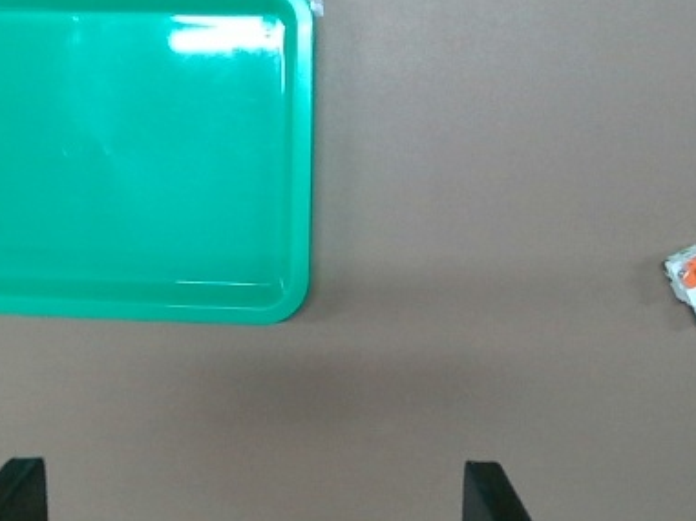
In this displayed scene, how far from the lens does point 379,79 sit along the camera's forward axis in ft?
1.776

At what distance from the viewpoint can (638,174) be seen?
554 millimetres

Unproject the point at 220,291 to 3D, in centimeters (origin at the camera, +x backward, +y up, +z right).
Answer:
(-56.5, -2.4, -10.3)

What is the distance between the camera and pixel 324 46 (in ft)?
1.760

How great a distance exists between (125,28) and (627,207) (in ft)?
1.362

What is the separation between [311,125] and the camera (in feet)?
1.708

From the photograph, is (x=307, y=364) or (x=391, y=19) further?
(x=307, y=364)

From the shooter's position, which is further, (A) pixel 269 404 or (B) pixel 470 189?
(A) pixel 269 404

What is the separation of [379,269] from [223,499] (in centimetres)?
23.9

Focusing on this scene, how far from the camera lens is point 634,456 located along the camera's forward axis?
0.598m

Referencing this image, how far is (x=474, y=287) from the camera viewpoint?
0.572 metres

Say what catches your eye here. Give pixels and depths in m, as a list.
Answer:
- green tray [105, 147]: 0.551 m

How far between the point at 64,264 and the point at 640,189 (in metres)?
0.461

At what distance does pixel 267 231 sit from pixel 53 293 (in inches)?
7.04

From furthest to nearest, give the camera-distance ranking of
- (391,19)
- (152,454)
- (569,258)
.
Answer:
(152,454) > (569,258) > (391,19)

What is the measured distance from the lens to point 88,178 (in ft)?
1.826

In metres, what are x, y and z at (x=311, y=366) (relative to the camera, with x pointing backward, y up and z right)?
(-0.586, -0.086, -0.031)

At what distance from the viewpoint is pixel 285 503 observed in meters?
0.610
